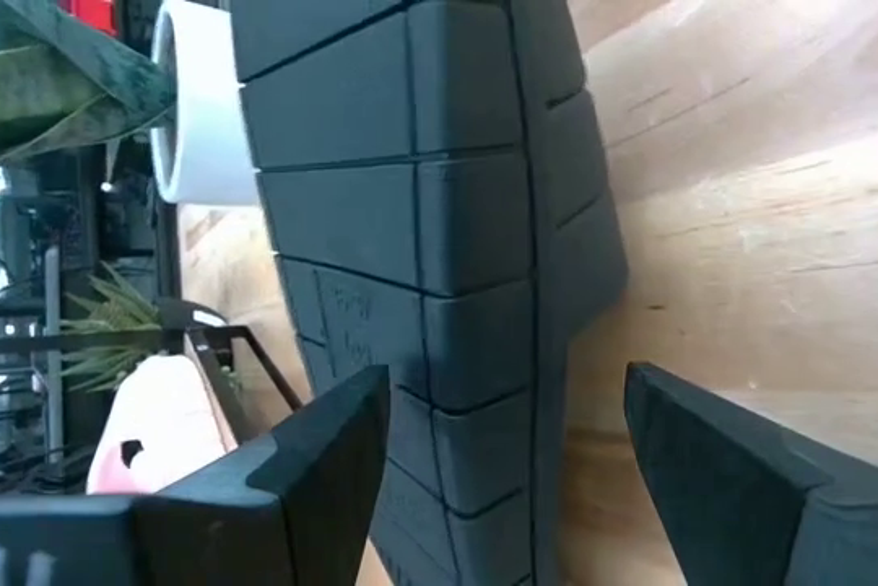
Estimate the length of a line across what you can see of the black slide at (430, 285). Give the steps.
Actual size: about 9.4 cm
Opposite edges: (291, 313), (621, 249)
Size in the image = sqrt((621 - 291)^2 + (313 - 249)^2) = 336 px
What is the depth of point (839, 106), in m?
0.102
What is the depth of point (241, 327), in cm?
43.1
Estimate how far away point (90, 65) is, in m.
0.220
